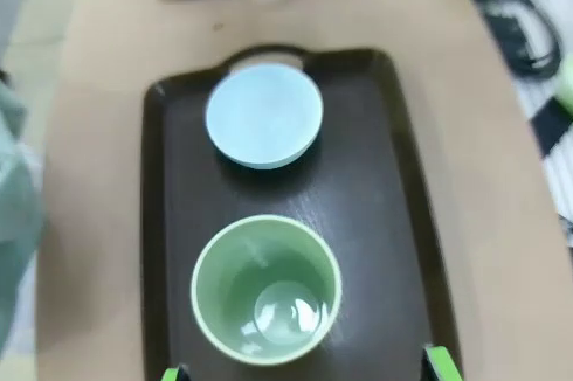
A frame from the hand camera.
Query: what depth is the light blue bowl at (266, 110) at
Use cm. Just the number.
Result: 40.2
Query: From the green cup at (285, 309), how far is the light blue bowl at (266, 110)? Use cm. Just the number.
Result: 19.0
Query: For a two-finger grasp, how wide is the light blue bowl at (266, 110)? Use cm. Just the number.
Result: 11.3
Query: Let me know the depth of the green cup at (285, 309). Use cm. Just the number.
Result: 38.9
